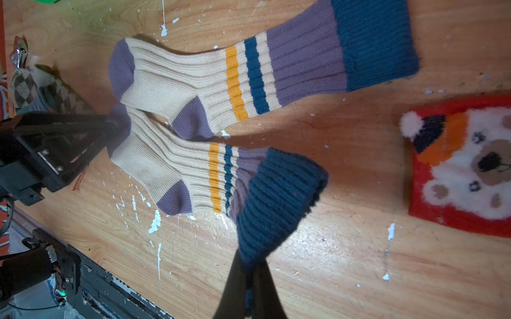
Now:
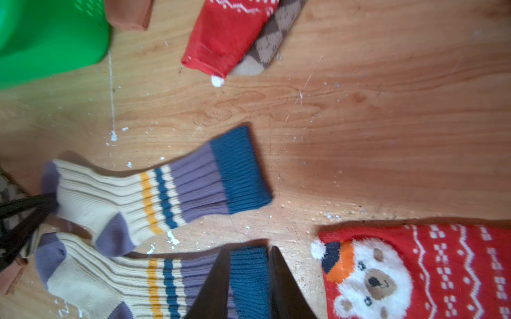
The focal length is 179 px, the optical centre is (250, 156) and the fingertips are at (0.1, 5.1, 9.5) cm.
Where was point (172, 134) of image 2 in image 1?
[228, 17]
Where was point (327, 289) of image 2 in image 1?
[416, 172]
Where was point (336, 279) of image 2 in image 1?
[431, 160]
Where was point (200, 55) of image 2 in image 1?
out of view
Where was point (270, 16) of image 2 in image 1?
out of view
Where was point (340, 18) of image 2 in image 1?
out of view
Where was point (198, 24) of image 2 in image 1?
out of view
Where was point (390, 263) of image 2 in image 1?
out of view
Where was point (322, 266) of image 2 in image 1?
[414, 145]
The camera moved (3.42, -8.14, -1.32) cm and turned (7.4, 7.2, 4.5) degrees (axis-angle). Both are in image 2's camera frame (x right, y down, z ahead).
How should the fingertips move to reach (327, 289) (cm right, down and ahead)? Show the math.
Same point in image 1: (416, 172)
Lens distortion: small
With the camera's turn undone = (416, 172) rotated by (-7.4, -7.2, -4.5) degrees = (382, 182)
Disparity in y = 182 - 289 = -107 px
Pixels from centre = 182 - 156 = 26 px
Depth = (focal length * move down - pixels from centre * move ahead) / disparity = (179 * (-8.14) - 26 * (-1.32)) / (-107) = (-1457.06 - (-34.32)) / (-107) = -1422.74 / (-107) = 13.3 cm
Right of the camera: about 5.8 cm
Down from the camera: about 9.3 cm
From the fingertips = (right, down, depth) - fingertips = (5.8, 9.3, 13.3) - (0.1, 5.1, 9.5) = (5.7, 4.2, 3.8) cm
Between the fingers? no
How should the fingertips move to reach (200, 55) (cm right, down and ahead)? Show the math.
Same point in image 1: out of view, so can't triangulate
Depth by eye: about 16.3 cm
Right of the camera: about -4.5 cm
Down from the camera: about -8.5 cm
From the fingertips = (right, down, depth) - fingertips = (-4.5, -8.5, 16.3) - (0.1, 5.1, 9.5) = (-4.6, -13.6, 6.8) cm
Between the fingers? no
